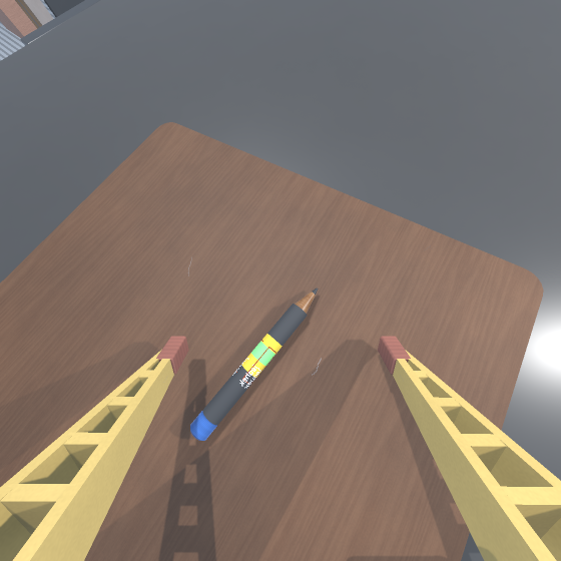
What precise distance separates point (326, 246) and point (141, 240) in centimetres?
12.8

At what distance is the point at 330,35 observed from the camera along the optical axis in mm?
229

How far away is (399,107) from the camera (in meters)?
0.19

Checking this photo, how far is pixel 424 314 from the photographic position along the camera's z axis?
131 millimetres

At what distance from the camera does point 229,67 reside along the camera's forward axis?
0.23 meters

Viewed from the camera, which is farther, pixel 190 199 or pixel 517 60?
pixel 517 60

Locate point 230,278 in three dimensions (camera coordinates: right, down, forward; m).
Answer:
(-0.032, -0.001, 0.149)

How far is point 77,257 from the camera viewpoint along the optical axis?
0.541 ft

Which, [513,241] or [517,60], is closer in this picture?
[513,241]

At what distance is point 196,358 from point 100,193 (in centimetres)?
15.4

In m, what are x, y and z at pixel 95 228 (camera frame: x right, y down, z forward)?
(-0.136, -0.038, 0.172)

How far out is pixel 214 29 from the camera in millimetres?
252

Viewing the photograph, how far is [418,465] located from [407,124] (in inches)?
8.70

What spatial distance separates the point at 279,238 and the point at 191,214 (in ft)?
0.22

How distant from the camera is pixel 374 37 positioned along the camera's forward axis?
0.22m

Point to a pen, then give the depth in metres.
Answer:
(250, 369), 0.119 metres

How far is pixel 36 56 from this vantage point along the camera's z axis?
266mm

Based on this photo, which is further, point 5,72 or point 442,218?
point 5,72
